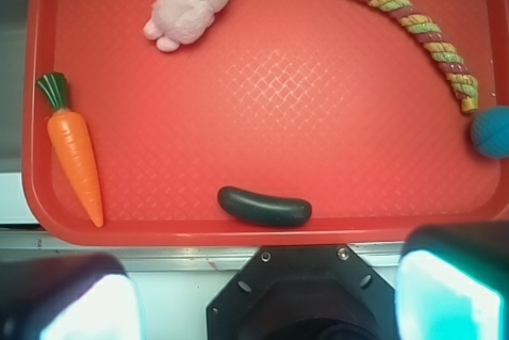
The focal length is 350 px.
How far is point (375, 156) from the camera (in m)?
0.288
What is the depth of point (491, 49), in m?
0.297
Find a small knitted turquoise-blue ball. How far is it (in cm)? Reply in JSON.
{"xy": [498, 131], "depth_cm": 25.7}
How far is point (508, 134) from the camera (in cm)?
25.5
